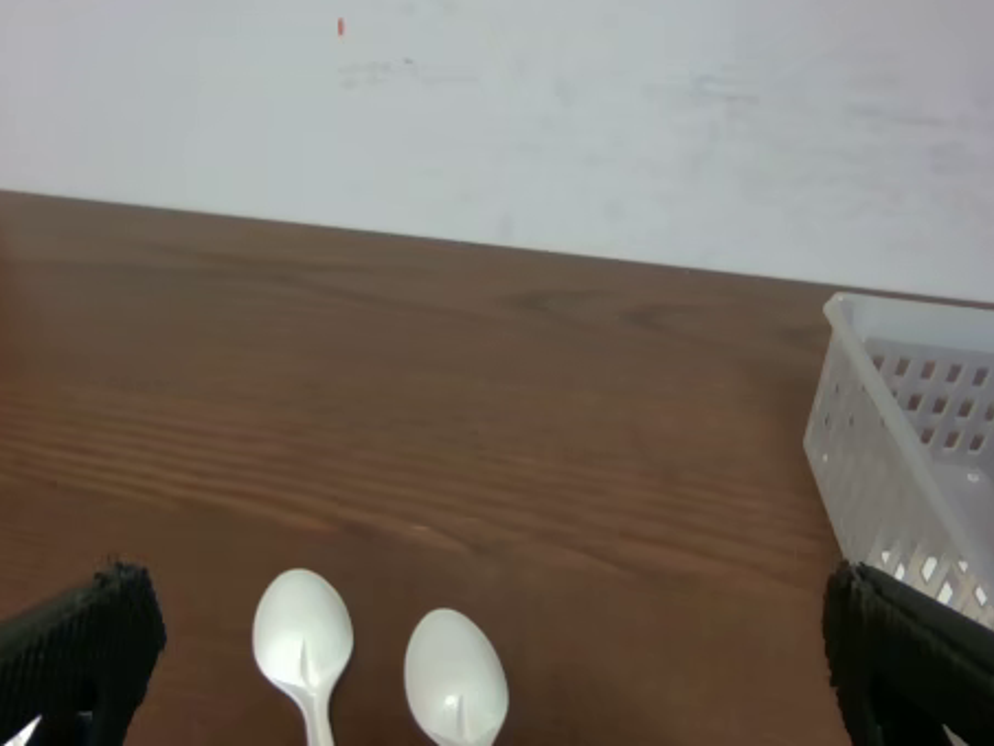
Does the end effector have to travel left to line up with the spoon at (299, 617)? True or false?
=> true
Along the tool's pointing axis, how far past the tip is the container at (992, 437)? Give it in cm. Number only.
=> 26.4
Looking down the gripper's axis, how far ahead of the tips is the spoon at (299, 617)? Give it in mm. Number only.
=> 140
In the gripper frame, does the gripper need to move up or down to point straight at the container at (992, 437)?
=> down
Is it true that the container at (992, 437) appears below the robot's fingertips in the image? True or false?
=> false
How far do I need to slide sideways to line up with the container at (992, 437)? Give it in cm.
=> 28.5 right
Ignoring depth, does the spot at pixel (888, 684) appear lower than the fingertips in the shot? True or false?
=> true
